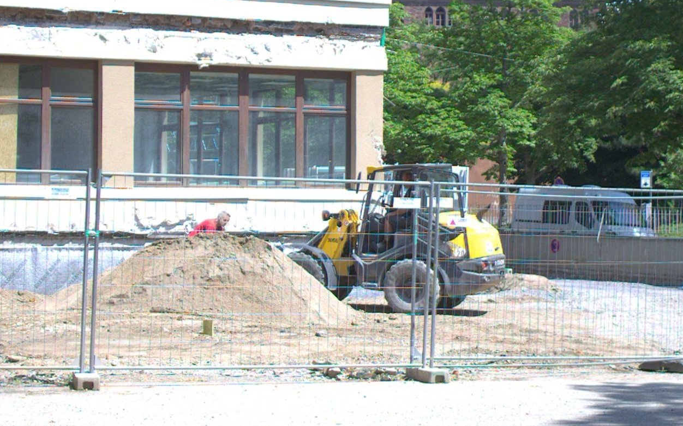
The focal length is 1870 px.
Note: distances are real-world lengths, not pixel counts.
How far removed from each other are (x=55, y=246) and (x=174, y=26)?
518 centimetres

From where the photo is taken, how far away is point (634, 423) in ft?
49.7

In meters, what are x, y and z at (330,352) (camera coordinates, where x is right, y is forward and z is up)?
(-0.13, 22.09, -1.64)

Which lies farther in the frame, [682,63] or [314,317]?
[682,63]

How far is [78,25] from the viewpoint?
122 ft

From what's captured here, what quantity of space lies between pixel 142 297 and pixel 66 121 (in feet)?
32.4

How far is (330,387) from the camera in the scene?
59.1ft

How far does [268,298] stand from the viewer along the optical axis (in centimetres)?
2790

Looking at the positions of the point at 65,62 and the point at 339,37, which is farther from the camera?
the point at 339,37

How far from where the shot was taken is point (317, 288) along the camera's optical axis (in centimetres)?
2841

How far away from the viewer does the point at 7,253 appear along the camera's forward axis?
36.6m

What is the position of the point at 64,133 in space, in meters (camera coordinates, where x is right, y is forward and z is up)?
(-5.54, 37.35, 1.57)

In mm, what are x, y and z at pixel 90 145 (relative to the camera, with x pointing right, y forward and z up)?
(-5391, 40123, 1433)

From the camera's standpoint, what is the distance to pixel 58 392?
1697cm

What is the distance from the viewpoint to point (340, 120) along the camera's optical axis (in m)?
40.3

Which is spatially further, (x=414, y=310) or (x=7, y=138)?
(x=7, y=138)

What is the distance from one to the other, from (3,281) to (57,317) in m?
9.78

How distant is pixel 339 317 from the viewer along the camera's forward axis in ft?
91.8

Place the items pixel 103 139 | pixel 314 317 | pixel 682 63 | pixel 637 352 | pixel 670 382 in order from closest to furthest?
pixel 670 382 → pixel 637 352 → pixel 314 317 → pixel 103 139 → pixel 682 63

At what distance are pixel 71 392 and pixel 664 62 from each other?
34.0 m

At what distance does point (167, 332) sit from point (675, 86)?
26.1 meters

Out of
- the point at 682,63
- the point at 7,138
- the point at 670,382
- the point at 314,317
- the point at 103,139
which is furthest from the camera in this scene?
the point at 682,63

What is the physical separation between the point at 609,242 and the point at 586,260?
3.59ft
